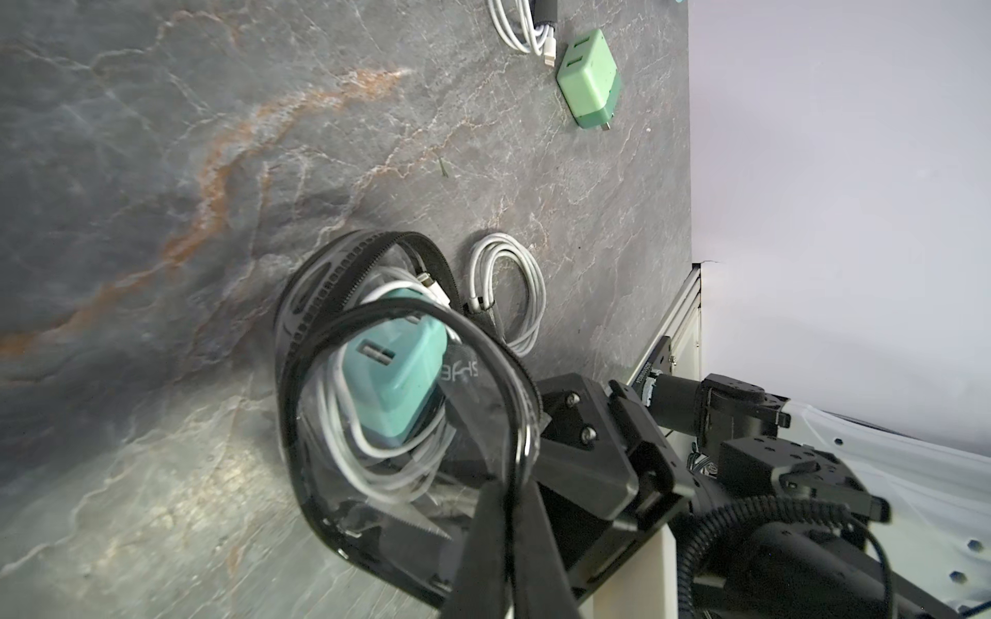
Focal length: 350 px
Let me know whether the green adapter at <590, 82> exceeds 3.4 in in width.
no
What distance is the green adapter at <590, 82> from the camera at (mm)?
Roughly 242 mm from the viewpoint.
